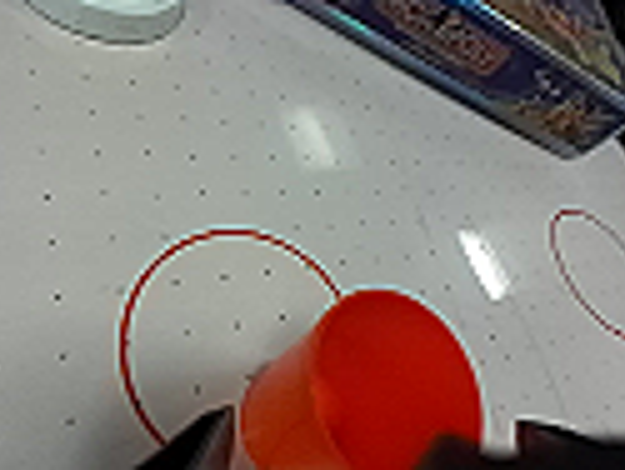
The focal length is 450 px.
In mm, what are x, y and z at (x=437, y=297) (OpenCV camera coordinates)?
(82, 41, 300)

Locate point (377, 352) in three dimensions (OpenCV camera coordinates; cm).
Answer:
(2.8, 5.1, 19.9)

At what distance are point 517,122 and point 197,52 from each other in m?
0.31

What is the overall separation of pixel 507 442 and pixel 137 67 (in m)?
0.31

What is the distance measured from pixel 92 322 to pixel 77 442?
0.05m

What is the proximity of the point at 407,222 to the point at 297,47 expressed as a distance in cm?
16.4

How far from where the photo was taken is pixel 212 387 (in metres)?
0.21

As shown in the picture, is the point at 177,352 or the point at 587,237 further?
the point at 587,237

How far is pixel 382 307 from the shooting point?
17.7 cm

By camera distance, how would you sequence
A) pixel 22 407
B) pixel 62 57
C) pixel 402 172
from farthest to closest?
1. pixel 402 172
2. pixel 62 57
3. pixel 22 407

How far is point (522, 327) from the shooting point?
0.33m

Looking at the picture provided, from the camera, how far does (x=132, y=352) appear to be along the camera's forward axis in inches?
7.76

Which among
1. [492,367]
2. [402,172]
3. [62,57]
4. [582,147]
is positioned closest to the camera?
[62,57]

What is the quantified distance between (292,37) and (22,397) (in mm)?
306

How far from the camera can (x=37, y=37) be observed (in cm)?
25.0

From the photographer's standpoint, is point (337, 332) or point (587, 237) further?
point (587, 237)

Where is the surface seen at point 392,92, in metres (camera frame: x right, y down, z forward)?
(0.068, -0.122, 0.389)

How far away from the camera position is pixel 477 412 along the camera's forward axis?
0.16 meters

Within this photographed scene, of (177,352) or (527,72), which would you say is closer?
(177,352)

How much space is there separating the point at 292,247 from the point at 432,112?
21.6 centimetres

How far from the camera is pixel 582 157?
1.661 ft

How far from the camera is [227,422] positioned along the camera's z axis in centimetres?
11.9

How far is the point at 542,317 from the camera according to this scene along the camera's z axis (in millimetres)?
341
